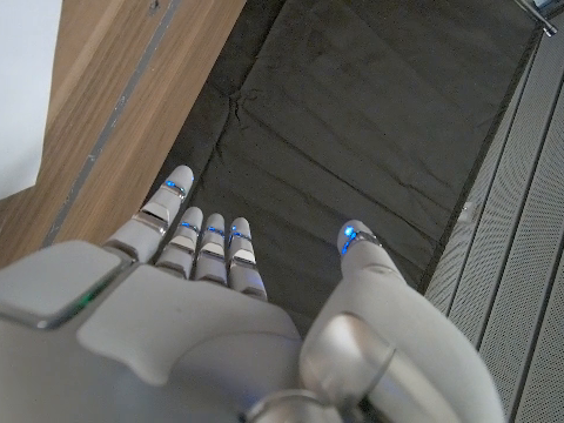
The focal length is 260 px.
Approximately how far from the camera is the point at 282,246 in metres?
0.702

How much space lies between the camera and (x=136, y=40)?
238mm

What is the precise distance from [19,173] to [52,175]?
3.8 cm

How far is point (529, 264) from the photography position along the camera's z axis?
126.9 cm

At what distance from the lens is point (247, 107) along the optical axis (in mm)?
658

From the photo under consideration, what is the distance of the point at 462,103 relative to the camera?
89.3cm

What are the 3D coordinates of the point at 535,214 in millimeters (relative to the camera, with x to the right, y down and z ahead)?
(1191, 15, 1335)

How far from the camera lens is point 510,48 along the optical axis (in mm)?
949

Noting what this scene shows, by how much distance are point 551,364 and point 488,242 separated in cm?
55.9

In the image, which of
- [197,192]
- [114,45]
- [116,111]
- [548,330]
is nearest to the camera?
[114,45]

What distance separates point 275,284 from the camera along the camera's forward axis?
0.698 metres

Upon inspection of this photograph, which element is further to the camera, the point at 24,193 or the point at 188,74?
the point at 188,74

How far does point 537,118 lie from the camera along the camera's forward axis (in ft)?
4.975

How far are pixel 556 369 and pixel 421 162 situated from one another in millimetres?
935

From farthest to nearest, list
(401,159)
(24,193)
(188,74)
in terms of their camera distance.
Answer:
1. (401,159)
2. (188,74)
3. (24,193)

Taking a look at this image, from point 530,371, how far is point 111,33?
1.614 metres

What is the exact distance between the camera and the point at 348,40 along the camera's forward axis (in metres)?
0.762

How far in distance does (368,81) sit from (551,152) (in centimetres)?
121.5

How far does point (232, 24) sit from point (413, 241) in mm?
740

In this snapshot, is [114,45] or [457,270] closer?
[114,45]

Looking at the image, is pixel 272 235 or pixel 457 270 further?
pixel 457 270

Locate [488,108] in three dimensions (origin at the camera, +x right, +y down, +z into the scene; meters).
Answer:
(0.672, -0.311, 0.922)

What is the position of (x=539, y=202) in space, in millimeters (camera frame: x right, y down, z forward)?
(1211, -36, 1336)
